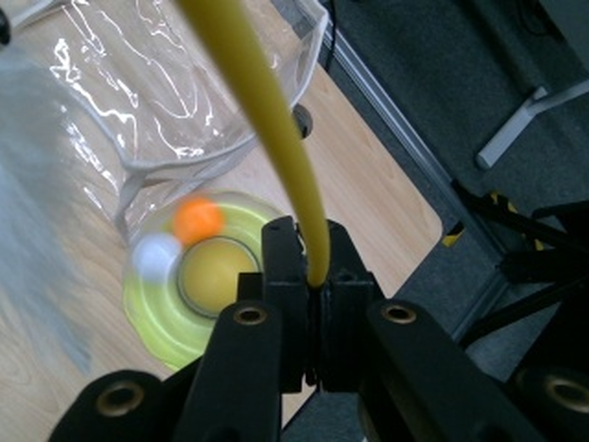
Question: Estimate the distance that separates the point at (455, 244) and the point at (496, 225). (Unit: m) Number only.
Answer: 0.200

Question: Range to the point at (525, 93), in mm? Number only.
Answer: 1713

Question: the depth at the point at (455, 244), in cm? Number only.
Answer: 149.0

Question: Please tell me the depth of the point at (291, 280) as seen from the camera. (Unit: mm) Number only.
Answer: 86

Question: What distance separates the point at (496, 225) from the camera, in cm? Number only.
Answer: 155.8

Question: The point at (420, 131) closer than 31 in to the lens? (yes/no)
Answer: no

